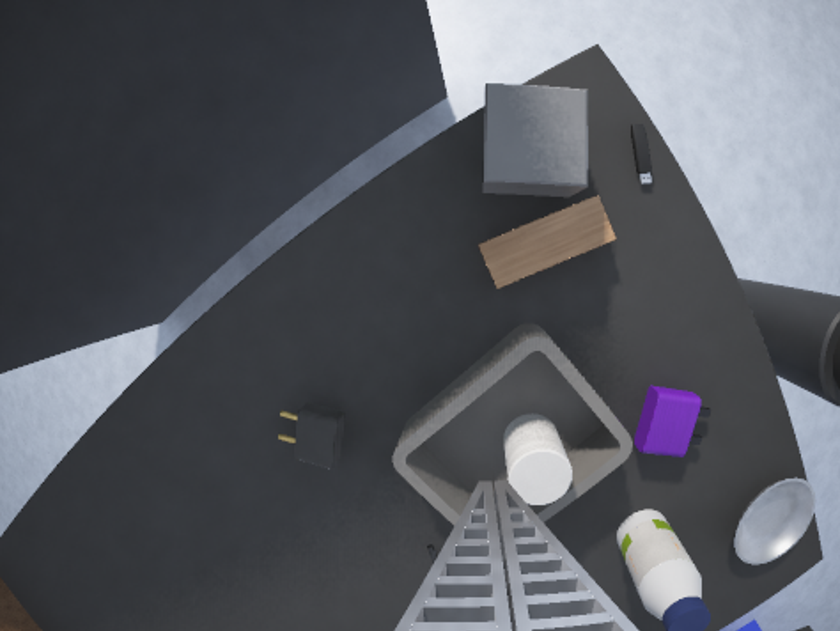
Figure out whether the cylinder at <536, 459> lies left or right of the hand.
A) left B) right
B
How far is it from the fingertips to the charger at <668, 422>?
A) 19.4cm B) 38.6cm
A
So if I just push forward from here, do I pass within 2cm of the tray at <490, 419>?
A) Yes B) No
B
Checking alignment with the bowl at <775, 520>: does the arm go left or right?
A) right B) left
A
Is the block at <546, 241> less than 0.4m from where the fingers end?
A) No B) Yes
B
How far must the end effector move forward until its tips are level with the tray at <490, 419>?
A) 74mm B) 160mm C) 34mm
B
